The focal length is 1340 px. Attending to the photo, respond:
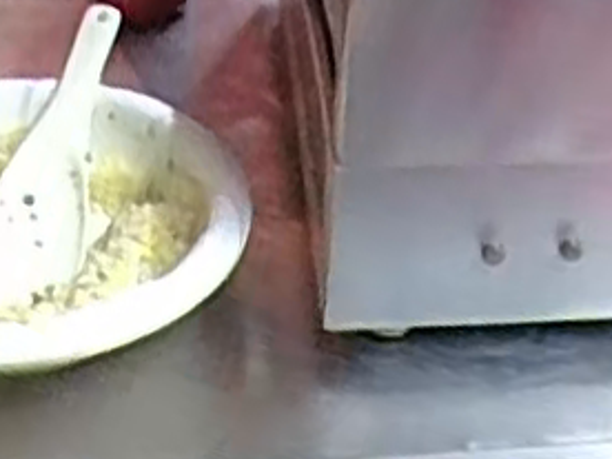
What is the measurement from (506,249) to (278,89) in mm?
256

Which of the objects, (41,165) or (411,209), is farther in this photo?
(41,165)

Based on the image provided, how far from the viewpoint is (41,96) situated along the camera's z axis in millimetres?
768

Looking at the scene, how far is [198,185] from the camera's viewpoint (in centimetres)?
74.5

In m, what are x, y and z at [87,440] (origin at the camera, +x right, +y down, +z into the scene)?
(-0.113, 0.109, 0.695)

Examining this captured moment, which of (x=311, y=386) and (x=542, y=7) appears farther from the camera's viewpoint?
(x=311, y=386)

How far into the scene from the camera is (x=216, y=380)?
0.688 m

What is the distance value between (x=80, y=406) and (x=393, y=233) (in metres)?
0.183

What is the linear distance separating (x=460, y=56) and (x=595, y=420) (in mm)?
221

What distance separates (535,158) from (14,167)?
0.299 metres

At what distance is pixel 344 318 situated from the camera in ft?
2.259

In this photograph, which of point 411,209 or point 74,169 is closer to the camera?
point 411,209

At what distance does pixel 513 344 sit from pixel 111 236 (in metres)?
0.218

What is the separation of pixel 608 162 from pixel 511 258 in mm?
70

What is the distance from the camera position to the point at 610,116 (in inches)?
24.47

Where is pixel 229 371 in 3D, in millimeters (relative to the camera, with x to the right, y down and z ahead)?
(-39, 73, 689)

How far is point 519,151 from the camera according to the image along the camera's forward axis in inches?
25.09

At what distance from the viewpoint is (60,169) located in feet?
2.453

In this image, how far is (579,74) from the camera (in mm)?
641

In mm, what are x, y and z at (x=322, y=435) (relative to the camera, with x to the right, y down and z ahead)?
(9, 108, 701)

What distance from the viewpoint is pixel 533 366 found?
706 millimetres
